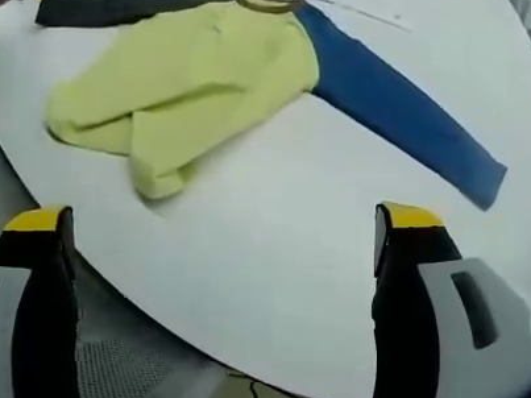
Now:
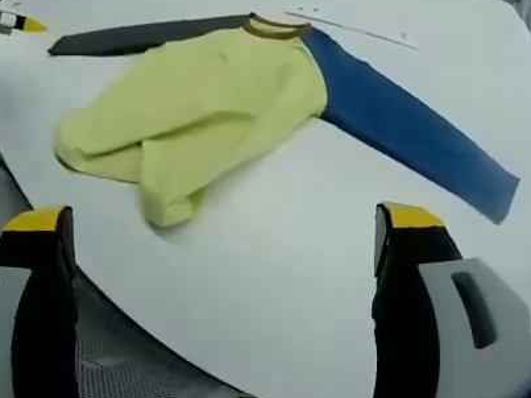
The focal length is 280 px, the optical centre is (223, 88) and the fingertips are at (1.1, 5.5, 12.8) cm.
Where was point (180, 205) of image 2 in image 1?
[170, 178]
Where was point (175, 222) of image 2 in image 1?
[165, 194]
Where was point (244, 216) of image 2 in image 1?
[235, 189]
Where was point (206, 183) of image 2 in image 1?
[196, 156]
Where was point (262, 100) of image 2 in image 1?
[254, 74]
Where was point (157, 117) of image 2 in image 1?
[148, 89]
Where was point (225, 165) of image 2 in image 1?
[216, 138]
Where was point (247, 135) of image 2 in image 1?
[238, 108]
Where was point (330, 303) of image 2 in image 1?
[321, 283]
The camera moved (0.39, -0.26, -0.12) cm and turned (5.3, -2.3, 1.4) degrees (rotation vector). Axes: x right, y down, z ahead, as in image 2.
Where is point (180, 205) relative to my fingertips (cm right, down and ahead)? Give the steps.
In image 1: (170, 178)
Lens distortion: small
With the camera's turn undone = (170, 178) rotated by (-5.3, 2.3, -1.4) degrees = (183, 208)
Disparity in x = 183 - 180 = 3 px, too small to triangulate
Depth ≈ 25.6 cm
Right of the camera ≈ -4.2 cm
Down from the camera ≈ 11.6 cm
Offset = (right, down, depth) - fingertips = (-4.2, 11.6, 25.6) - (1.1, 5.5, 12.8) = (-5.3, 6.1, 12.8) cm
Between the fingers? no
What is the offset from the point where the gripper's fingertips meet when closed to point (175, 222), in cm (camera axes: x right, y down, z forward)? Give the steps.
In image 1: (165, 194)
Lens distortion: too large to triangulate
Depth ≈ 24.9 cm
Right of the camera ≈ -4.7 cm
Down from the camera ≈ 13.1 cm
Offset = (right, down, depth) - fingertips = (-4.7, 13.1, 24.9) - (1.1, 5.5, 12.8) = (-5.8, 7.6, 12.1) cm
Between the fingers? no
